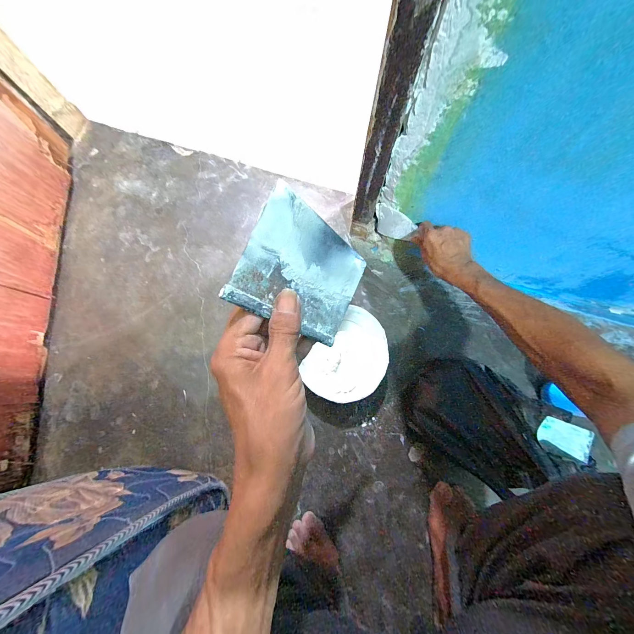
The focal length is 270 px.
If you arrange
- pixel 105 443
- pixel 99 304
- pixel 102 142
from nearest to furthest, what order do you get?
pixel 105 443 → pixel 99 304 → pixel 102 142

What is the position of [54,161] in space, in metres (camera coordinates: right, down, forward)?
(-0.648, -0.383, 0.662)

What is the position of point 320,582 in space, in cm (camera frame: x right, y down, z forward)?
(0.6, 47.7, 48.2)

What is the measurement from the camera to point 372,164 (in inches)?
17.59

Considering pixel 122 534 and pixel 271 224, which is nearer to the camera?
pixel 271 224

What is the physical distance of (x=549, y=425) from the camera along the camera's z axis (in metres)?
0.45

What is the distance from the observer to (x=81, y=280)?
2.169 ft

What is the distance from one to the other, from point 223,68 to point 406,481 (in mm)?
1423

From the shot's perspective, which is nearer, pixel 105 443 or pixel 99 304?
pixel 105 443

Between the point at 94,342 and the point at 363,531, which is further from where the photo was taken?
the point at 94,342

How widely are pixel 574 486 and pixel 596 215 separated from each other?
44.0 cm

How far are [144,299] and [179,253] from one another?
137 millimetres

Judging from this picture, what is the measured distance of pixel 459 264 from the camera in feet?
1.45

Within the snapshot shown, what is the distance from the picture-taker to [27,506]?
1.055ft

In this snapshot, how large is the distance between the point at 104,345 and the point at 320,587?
65.8cm

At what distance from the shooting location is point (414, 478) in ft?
1.75

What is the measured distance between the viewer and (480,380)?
0.51 meters

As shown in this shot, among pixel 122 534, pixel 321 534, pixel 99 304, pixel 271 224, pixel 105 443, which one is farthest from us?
pixel 99 304

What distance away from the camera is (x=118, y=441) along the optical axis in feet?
1.87

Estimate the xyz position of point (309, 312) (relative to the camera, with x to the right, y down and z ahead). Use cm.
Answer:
(-0.6, -0.4, 22.8)

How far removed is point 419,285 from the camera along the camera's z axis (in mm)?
637

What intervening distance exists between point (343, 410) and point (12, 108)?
96.1 centimetres

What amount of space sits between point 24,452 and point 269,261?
29.05 inches
